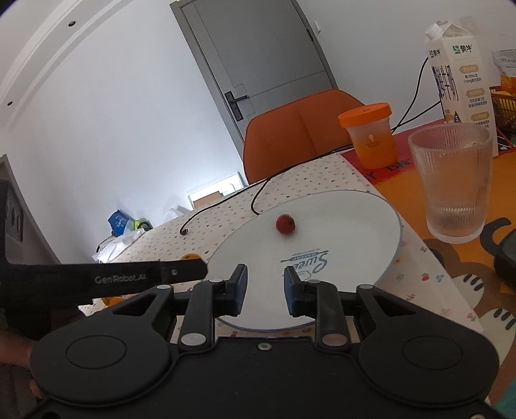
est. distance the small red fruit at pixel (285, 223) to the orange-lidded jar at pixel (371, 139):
9 inches
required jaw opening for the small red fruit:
1 inch
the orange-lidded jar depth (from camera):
15 inches
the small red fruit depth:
12 inches
